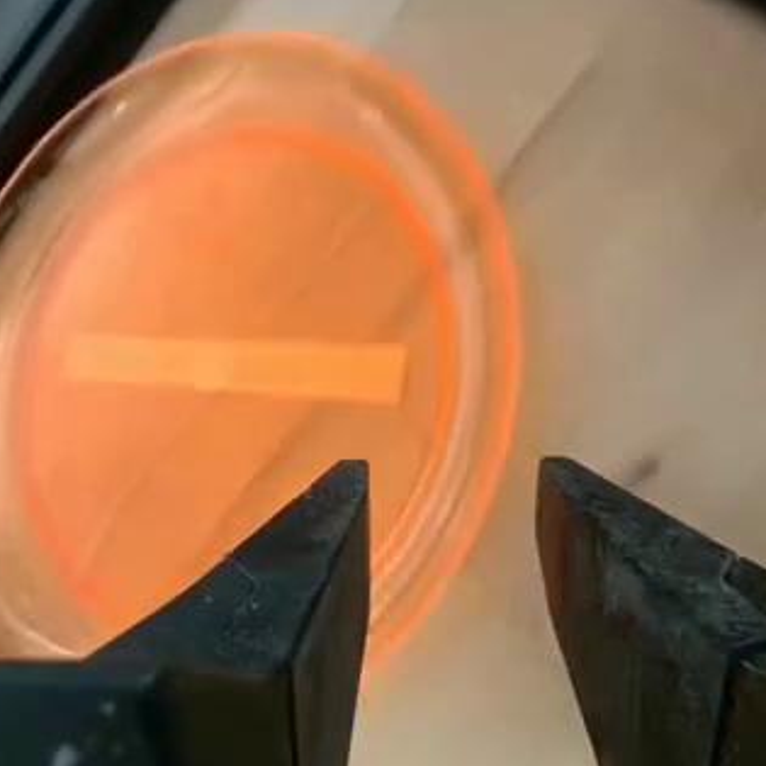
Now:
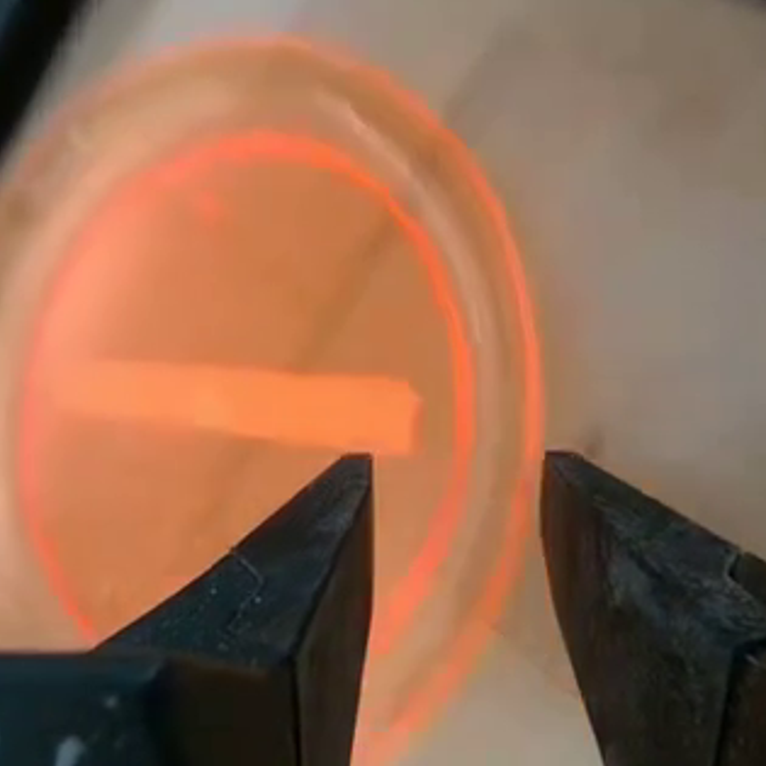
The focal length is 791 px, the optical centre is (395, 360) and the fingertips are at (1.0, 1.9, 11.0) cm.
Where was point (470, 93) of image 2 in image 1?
[541, 123]
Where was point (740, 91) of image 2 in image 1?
out of view
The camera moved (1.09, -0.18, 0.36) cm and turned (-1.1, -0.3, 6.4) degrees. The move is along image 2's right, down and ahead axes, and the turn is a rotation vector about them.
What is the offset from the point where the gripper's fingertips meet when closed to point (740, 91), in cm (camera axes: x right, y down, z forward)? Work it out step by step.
Same point in image 1: out of view, so can't triangulate
Depth ≈ 12.7 cm
Right of the camera = (x - centre x) · depth / focal length = (740 - 395) · 12.7 / 791 = 5.5 cm
Down from the camera = (y - centre y) · depth / focal length = (91 - 360) · 12.7 / 791 = -4.3 cm
Offset = (right, down, depth) - fingertips = (5.5, -4.3, 12.7) - (1.0, 1.9, 11.0) = (4.5, -6.2, 1.7) cm
Between the fingers? no
